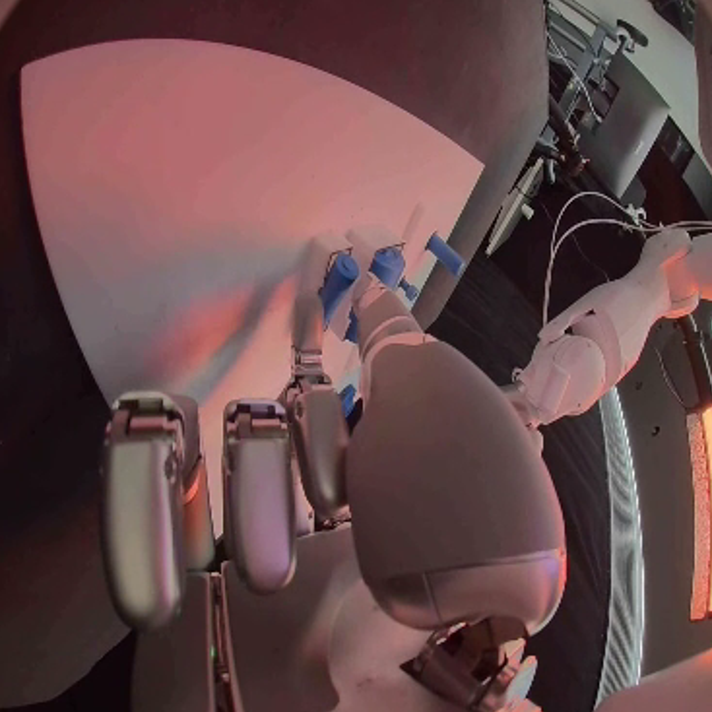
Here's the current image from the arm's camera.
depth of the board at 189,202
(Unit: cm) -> 7.2
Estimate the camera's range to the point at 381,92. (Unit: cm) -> 10.4
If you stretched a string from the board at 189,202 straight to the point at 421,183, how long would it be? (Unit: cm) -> 17.3
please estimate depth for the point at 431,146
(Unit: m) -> 0.167
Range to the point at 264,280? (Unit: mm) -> 124
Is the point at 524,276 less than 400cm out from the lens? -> yes
